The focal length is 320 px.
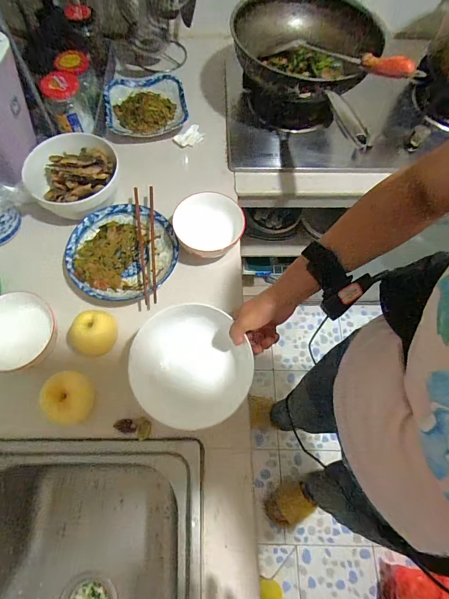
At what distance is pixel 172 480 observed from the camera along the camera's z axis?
0.46 meters

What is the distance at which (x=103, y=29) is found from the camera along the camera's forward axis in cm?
75.4

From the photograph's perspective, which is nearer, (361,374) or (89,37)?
(361,374)

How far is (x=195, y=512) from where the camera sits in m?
0.44

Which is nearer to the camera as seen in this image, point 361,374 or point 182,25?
point 361,374

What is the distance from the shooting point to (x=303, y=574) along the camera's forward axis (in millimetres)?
1035

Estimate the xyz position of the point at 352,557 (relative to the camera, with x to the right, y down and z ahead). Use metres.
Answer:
(0.420, 0.871, 1.068)

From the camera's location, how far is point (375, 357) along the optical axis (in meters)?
0.39

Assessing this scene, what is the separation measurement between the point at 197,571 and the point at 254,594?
7.8 cm

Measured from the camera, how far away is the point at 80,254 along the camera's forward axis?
0.57 metres

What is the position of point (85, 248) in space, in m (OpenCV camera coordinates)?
(-0.265, -0.095, 0.579)

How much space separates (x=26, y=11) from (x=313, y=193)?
2.233 ft

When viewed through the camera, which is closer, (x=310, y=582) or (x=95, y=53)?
(x=95, y=53)

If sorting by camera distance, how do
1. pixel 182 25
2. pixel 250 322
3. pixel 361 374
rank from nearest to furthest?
pixel 361 374 → pixel 250 322 → pixel 182 25

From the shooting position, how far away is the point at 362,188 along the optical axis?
2.248 ft

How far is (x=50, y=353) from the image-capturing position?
482mm

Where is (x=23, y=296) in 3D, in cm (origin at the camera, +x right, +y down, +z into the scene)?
(-32.2, -0.3, 47.8)

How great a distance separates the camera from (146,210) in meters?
0.61

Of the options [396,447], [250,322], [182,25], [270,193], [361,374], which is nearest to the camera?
[396,447]

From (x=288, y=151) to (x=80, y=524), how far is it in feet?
2.88

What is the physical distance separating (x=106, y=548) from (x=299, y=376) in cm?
89.5

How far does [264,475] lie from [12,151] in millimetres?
1208

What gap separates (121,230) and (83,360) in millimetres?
254
